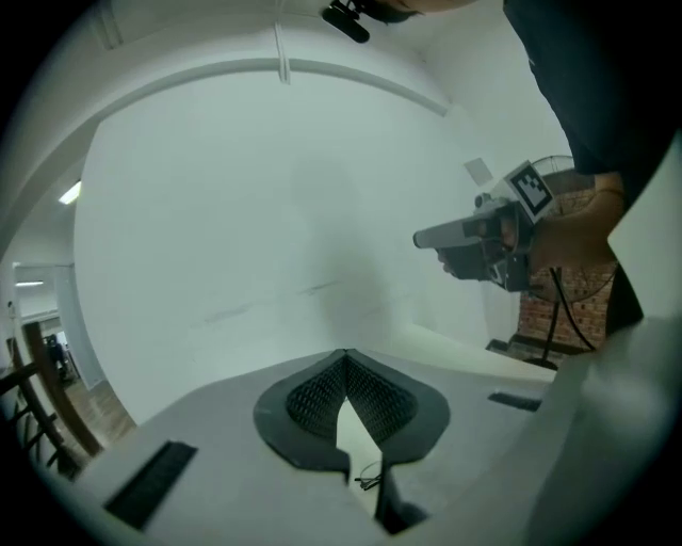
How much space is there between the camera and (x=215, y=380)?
0.399 meters

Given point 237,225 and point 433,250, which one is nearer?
point 237,225

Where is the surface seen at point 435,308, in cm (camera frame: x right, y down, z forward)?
(48.0, 19.4, 75.8)

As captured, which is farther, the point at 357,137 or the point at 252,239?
the point at 357,137

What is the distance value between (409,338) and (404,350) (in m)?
0.077

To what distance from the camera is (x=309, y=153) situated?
1.669 feet

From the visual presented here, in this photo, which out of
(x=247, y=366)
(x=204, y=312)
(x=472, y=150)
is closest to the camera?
(x=204, y=312)

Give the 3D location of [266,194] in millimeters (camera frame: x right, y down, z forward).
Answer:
(-244, -248, 462)

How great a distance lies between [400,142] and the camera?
2.216 ft

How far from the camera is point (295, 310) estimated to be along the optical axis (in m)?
0.506

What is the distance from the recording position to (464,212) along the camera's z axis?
885 mm

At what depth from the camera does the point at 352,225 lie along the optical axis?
22.75 inches

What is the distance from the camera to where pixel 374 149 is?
615 millimetres

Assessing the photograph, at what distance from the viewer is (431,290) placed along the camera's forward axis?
2.447ft

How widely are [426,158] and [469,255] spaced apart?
90.3 cm

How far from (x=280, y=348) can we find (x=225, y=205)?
1.617ft

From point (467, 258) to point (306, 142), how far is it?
2.108 ft
